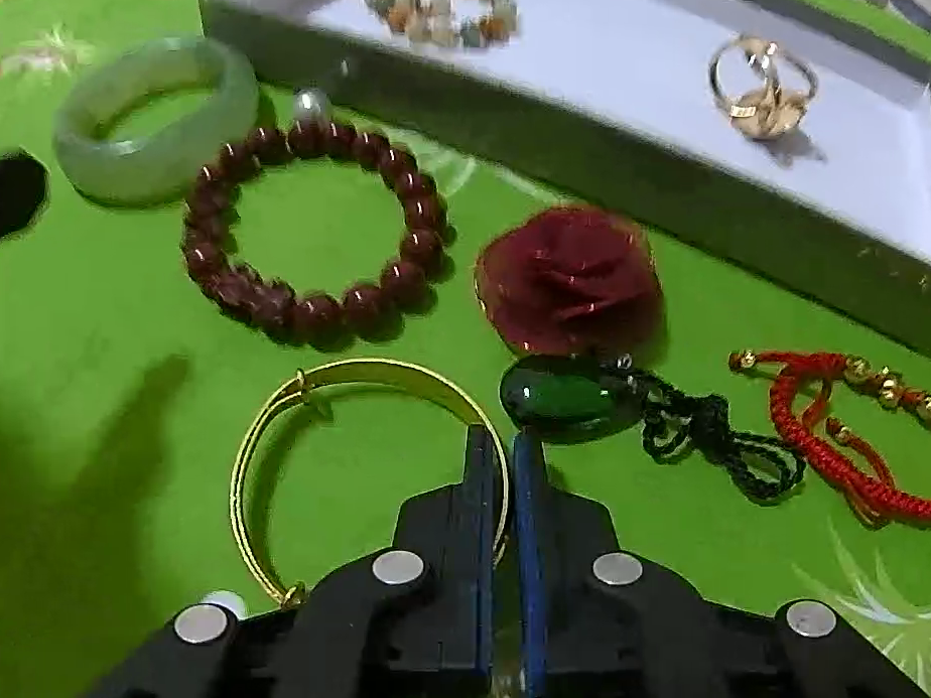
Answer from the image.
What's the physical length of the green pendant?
3.4 cm
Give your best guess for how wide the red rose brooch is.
4.5 cm
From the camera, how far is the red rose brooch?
14.4 cm
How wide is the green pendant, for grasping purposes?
1.7 cm
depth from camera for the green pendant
13.8 cm
